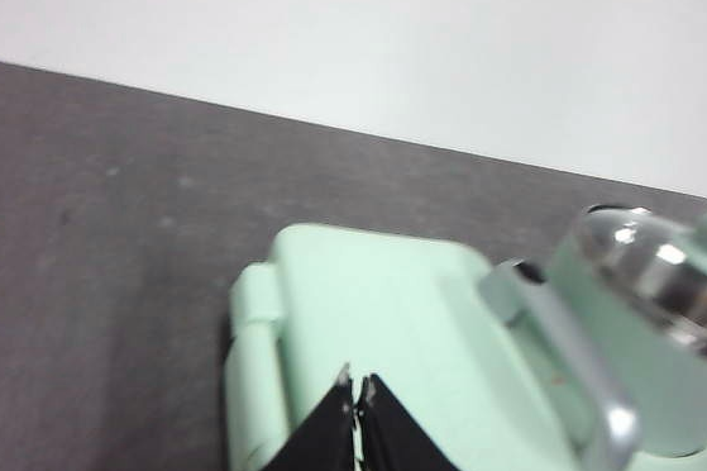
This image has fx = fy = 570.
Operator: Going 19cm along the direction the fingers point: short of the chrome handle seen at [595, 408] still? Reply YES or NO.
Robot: NO
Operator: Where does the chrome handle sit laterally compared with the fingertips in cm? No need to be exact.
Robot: Right by 12cm
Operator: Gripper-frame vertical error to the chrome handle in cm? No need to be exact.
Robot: Down by 10cm
